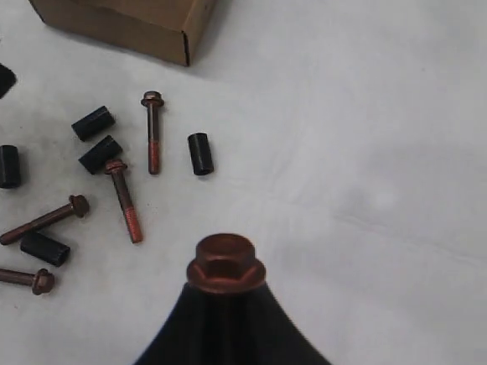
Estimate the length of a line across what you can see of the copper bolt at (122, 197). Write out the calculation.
Actual span ≈ 7.2 cm
Opposite edges: (114, 159), (132, 242)
Span in pixels = √((132 - 114)² + (242 - 159)²) = 85 px
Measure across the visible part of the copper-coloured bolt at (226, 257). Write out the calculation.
Actual span ≈ 1.6 cm
Opposite edges: (226, 234), (226, 294)
Span in pixels = 294 - 234 = 60 px
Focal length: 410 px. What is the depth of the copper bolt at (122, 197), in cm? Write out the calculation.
Distance from the camera = focal length · actual span / span in pixels = 410 · 7.2 / 85 = 34.7 cm
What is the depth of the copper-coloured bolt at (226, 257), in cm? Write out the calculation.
Distance from the camera = focal length · actual span / span in pixels = 410 · 1.6 / 60 = 10.9 cm
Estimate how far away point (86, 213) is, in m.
0.35
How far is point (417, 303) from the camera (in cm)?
33.0
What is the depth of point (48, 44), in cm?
39.1
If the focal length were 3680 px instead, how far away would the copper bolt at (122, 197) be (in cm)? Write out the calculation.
Distance from the camera = focal length · actual span / span in pixels = 3680 · 7.2 / 85 = 311.7 cm
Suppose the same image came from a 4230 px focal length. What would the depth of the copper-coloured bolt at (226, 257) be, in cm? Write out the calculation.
Distance from the camera = focal length · actual span / span in pixels = 4230 · 1.6 / 60 = 112.8 cm
